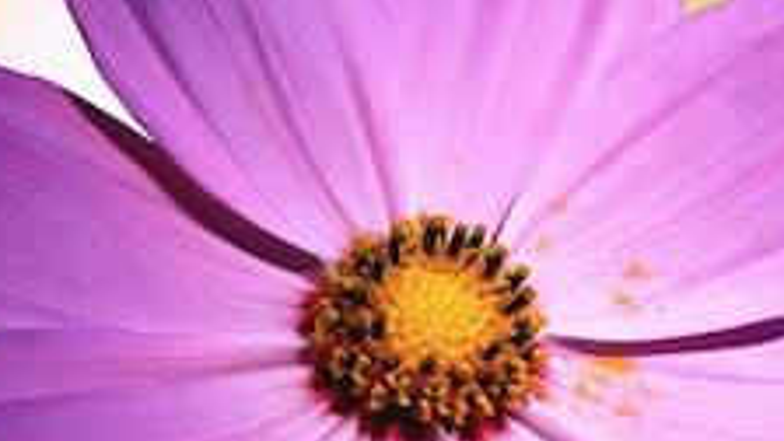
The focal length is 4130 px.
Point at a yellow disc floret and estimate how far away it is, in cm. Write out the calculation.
Pixel: (425, 330)
Edges: (302, 327), (537, 334)
Apparent size = sqrt((537 - 302)^2 + (334 - 327)^2) = 235 px
Actual size ≈ 1.4 cm
Depth = focal length * actual size / apparent size = 4130 * 1.4 / 235 = 24.6 cm
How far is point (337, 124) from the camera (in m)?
0.242
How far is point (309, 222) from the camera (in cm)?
24.7
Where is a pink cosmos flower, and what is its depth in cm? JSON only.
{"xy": [439, 313], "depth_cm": 24.3}
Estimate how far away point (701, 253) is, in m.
0.248
